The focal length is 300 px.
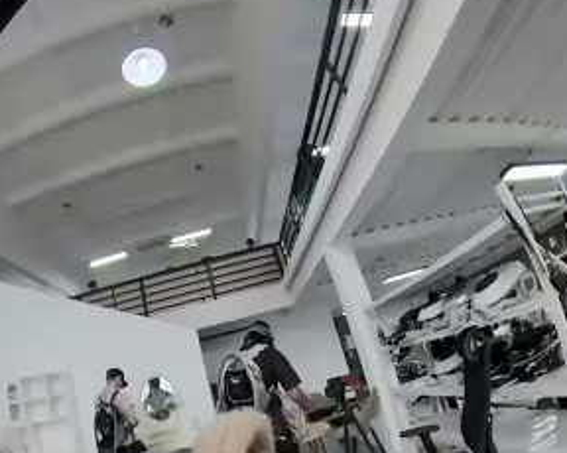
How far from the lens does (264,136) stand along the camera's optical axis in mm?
5236

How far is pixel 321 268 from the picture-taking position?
411.7cm

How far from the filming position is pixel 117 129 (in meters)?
5.23

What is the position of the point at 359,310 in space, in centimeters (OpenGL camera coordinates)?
(80.2, -83.1, -301.7)

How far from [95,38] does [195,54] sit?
1.63m

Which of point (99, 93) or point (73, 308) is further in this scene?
point (99, 93)

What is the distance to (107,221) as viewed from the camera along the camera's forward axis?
22.771 feet

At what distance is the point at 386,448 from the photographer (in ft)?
8.12

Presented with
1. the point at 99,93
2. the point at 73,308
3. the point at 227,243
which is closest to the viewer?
the point at 73,308

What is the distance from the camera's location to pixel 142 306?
5133 millimetres

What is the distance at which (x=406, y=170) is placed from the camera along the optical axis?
2.97 m

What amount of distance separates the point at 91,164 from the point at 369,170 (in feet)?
18.53

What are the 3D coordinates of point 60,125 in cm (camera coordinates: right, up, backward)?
(-388.4, 208.8, -455.3)

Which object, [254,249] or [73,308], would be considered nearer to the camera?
[73,308]

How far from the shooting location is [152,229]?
7.92 meters

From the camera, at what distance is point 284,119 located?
5.77 m

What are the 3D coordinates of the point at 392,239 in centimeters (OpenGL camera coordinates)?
(148.2, -13.6, -410.0)

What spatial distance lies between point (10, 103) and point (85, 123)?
4.505 feet

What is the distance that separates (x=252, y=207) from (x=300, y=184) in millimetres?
3372

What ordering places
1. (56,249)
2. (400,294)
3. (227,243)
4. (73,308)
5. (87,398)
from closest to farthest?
(400,294) < (87,398) < (73,308) < (56,249) < (227,243)

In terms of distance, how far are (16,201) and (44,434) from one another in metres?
5.21

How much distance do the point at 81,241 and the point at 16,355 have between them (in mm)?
4777
